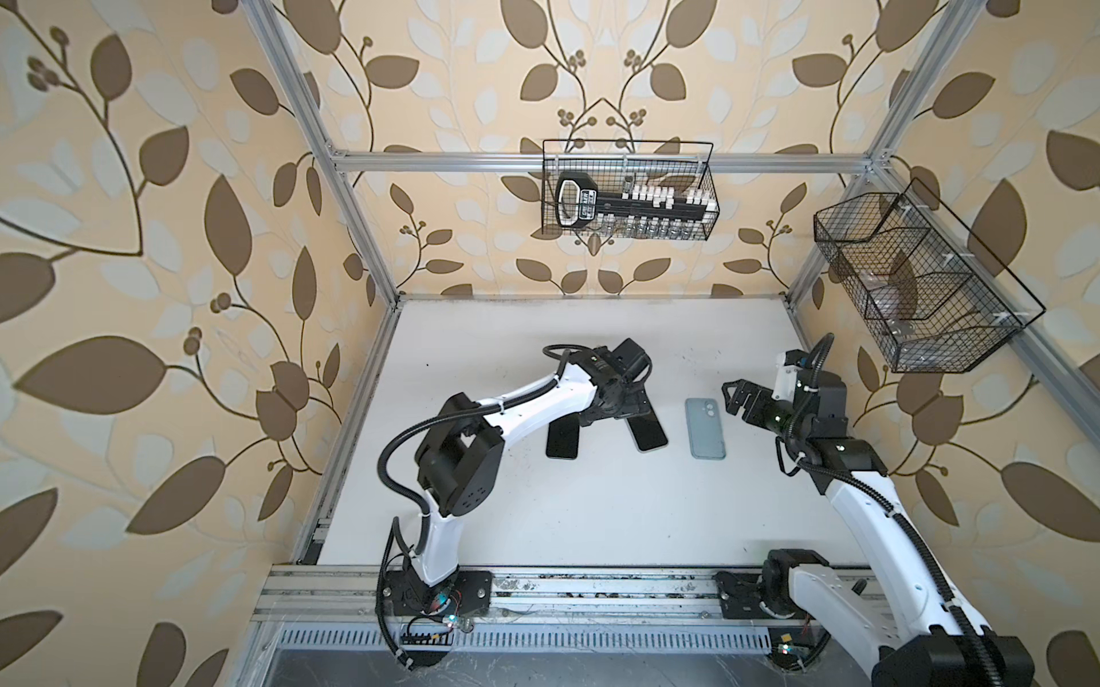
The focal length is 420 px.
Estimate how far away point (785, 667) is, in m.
0.690
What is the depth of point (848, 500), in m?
0.514
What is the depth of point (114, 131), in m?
0.513
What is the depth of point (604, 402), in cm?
66.0
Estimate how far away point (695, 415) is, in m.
0.987
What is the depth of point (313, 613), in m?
0.745
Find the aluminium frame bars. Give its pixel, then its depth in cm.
(342, 165), 94.2 cm
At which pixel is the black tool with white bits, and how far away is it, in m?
(578, 201), 0.848 m
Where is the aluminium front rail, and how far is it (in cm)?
(301, 612), 74.2 cm
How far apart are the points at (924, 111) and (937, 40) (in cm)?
11.6
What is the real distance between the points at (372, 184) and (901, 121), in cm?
114.0
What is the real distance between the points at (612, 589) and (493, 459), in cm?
45.2
